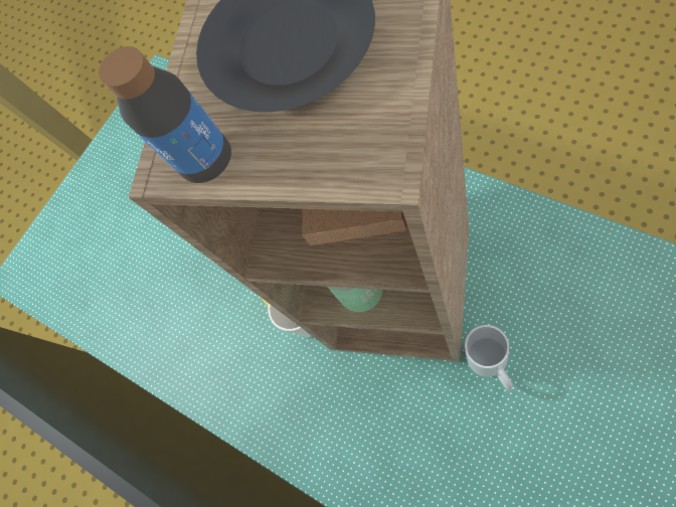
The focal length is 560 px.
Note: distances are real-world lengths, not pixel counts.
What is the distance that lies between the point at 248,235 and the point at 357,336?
420mm

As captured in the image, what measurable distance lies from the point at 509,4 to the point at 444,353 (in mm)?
1830

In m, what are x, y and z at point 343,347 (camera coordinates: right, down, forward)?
(0.010, 0.169, 0.998)

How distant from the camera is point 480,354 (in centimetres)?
94.1

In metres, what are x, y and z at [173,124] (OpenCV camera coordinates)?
(-0.109, -0.086, 0.378)

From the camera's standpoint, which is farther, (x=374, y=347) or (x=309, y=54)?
(x=374, y=347)

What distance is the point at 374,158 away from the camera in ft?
1.35

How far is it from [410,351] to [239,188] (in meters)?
0.61

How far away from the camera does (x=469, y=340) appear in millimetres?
893

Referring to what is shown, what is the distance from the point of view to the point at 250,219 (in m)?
0.64

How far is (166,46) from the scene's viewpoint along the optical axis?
2626mm

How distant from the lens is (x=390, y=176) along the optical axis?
1.320ft

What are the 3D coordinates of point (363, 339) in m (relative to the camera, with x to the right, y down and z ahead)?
(0.046, 0.154, 0.994)

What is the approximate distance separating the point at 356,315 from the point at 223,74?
0.43m

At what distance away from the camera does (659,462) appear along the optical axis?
0.82m

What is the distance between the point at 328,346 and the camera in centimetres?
98.2

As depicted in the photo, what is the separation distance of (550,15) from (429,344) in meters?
1.78

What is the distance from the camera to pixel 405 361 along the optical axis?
973 millimetres

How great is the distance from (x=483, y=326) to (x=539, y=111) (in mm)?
1426
